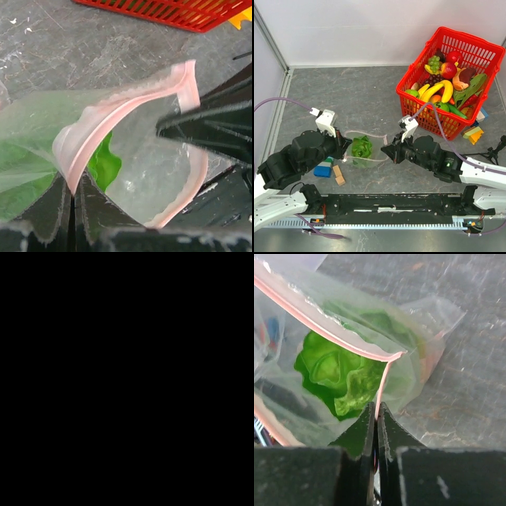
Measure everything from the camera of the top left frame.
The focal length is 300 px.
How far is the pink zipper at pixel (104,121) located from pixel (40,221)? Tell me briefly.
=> It comes to 6.7 centimeters.
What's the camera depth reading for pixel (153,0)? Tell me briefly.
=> Estimated at 46.1 centimeters.
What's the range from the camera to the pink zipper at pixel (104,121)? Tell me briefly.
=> About 13.6 centimeters from the camera.
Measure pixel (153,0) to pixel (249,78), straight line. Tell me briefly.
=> Looks like 28.6 centimeters.
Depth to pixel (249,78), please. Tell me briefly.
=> Pixel (249,78) sits about 22.5 centimeters away.
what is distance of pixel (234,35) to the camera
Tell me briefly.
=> Roughly 61.1 centimeters.
